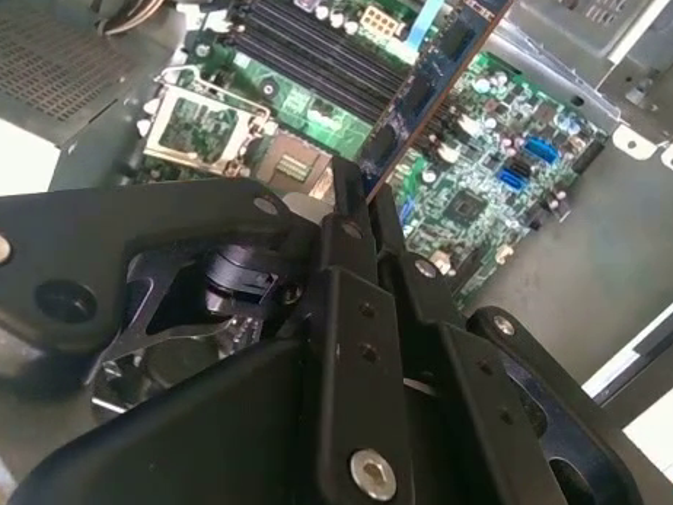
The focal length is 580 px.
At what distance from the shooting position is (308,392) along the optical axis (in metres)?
0.078

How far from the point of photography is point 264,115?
0.342 m

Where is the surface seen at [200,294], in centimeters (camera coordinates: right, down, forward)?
(-2.5, 0.8, 10.6)

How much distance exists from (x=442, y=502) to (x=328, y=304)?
3.3cm

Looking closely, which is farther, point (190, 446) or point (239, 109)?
point (239, 109)

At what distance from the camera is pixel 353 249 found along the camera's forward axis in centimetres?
11.9

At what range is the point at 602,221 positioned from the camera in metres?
0.328

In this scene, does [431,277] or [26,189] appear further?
[26,189]

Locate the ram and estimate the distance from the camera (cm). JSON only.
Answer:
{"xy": [440, 60], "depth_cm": 13.5}

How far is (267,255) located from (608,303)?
242 mm

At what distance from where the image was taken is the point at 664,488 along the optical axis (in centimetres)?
9.0

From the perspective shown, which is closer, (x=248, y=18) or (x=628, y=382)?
(x=628, y=382)

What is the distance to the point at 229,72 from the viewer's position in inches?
13.01

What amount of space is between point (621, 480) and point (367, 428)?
4.4 cm

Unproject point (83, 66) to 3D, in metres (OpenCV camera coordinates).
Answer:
(-0.121, -0.089, 0.268)

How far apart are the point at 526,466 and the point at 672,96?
0.318 meters

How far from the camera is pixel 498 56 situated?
330mm

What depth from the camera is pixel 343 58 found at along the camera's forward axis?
1.049 feet
